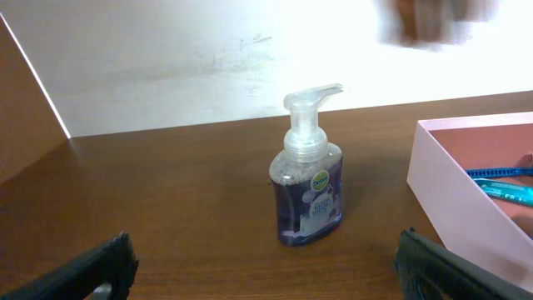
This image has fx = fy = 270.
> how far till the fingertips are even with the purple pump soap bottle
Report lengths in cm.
14.8 centimetres.
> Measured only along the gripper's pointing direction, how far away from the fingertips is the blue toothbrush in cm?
22.2 centimetres.
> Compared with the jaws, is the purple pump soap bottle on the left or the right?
Right.
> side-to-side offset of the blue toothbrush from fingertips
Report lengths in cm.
Right: 29.6 centimetres.
